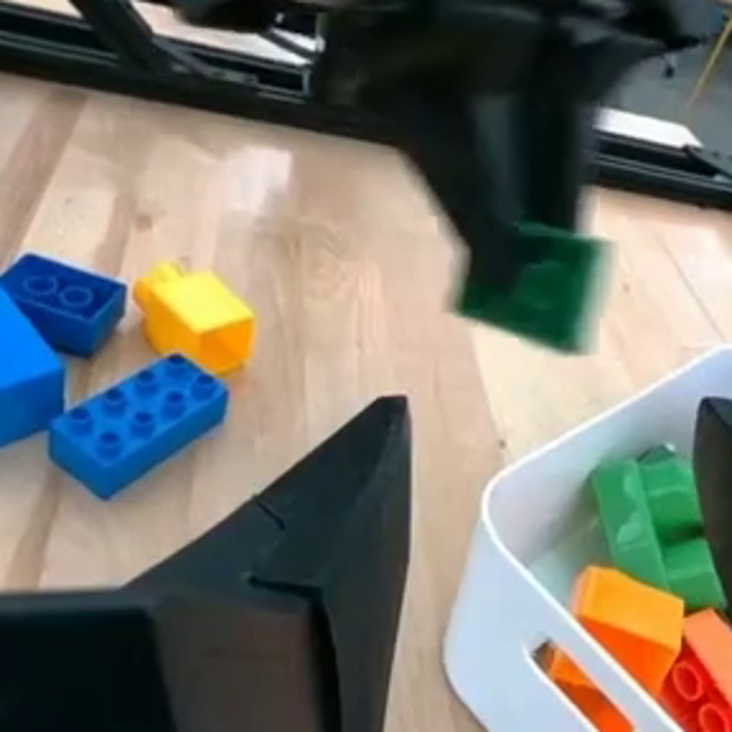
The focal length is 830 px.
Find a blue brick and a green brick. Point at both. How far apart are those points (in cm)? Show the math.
Blue brick: at (118, 435), depth: about 30.9 cm
Green brick: at (616, 479), depth: about 32.8 cm
Difference across the image: about 19.1 cm
Depth difference = 32.8 - 30.9 = 1.9 cm
Straight-line distance = sqrt(difference across the image^2 + depth difference^2) = sqrt(19.1^2 + 1.9^2) = 19.2 cm
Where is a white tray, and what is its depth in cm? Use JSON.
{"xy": [537, 540], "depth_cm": 33.0}
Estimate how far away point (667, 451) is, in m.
0.372
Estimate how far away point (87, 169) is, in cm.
48.2
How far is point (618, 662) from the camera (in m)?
0.244
